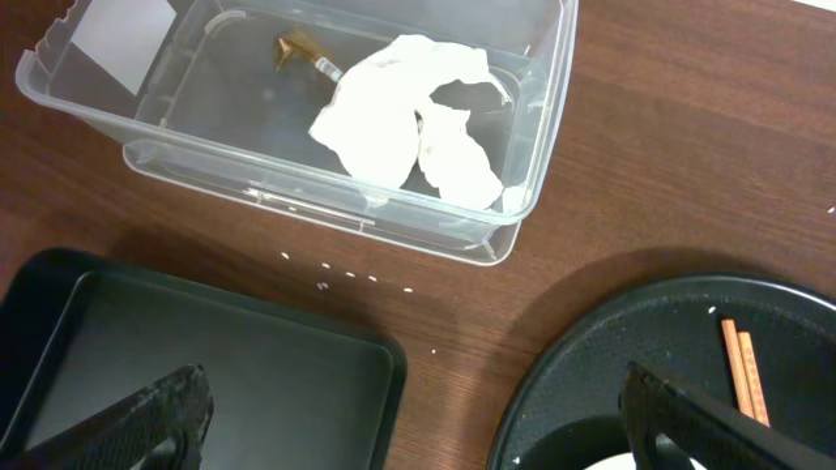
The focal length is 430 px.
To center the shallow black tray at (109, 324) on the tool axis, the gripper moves 23.2 cm left and 12.6 cm down.
